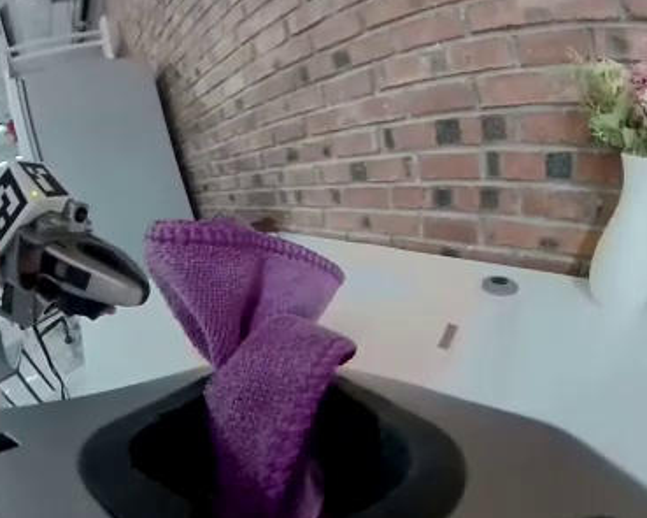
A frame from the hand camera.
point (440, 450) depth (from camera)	5 cm
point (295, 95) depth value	58 cm
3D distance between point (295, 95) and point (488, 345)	63 cm
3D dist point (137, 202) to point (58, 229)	86 cm
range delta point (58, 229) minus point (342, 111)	-35 cm
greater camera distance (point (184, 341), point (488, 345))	point (184, 341)
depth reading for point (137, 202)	87 cm
